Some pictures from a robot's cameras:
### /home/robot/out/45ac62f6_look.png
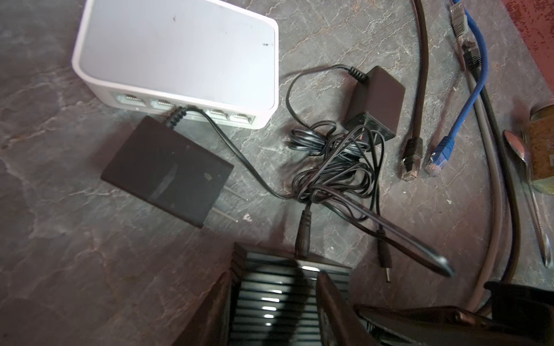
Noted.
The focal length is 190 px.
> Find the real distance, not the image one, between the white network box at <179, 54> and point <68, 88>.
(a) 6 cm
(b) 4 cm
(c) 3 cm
a
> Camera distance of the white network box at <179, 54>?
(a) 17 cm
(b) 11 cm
b
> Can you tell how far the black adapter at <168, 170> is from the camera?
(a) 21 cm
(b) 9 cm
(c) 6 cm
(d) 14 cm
b
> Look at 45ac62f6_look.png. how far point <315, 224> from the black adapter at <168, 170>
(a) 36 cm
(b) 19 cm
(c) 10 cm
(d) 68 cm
c
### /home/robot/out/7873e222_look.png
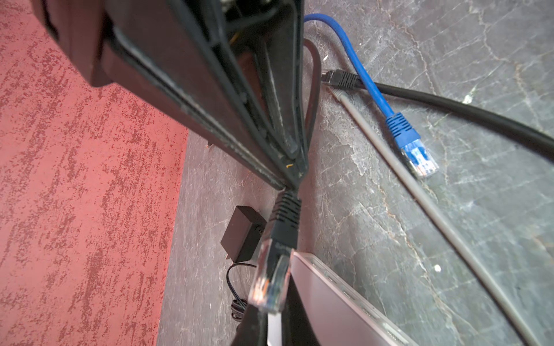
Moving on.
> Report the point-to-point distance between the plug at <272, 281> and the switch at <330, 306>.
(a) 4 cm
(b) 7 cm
b
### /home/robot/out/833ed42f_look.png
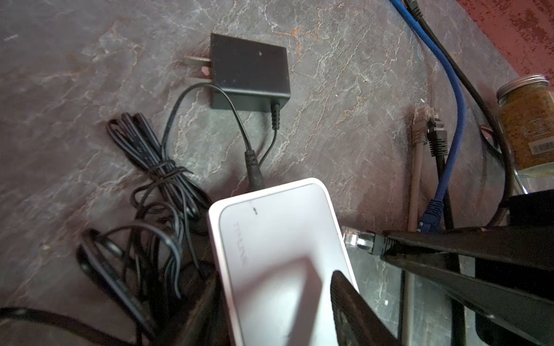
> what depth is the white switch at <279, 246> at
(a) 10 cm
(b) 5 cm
a
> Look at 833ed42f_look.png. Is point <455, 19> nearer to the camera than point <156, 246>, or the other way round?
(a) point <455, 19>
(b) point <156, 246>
b
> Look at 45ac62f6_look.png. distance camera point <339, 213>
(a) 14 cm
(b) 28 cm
a
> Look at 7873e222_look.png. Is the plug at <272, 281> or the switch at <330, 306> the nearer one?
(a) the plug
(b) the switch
a
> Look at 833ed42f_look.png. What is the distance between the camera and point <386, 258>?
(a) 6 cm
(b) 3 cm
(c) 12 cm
c
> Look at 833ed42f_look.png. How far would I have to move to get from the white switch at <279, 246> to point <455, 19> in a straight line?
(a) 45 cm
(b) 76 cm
a
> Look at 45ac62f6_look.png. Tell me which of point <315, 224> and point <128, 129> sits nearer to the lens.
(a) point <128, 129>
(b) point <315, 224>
a
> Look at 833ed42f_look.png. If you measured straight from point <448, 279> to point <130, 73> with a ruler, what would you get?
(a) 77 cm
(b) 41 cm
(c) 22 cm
c
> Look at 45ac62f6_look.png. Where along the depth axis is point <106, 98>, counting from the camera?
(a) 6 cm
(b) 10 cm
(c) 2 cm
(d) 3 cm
b
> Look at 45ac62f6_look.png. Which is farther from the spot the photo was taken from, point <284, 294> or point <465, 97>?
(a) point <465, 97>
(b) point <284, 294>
a
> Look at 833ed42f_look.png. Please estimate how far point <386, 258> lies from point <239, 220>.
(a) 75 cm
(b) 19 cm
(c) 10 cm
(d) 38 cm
c
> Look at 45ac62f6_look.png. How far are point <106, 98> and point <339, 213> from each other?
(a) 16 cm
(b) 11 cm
a
